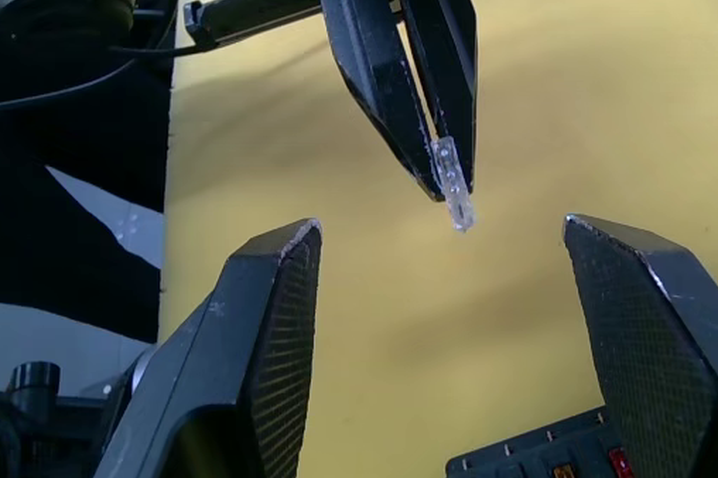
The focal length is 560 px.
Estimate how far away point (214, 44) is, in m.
0.170
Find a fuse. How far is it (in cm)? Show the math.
Location: (457, 197)
Edge pixels: (439, 139), (466, 230)
Span in the image = √((466 − 439)² + (230 − 139)²) = 95 px
True span ≈ 2.0 cm
Depth = focal length × true span ÷ span in the image = 560 × 2.0 ÷ 95 = 11.8 cm
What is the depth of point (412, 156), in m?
0.117
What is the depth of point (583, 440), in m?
0.168
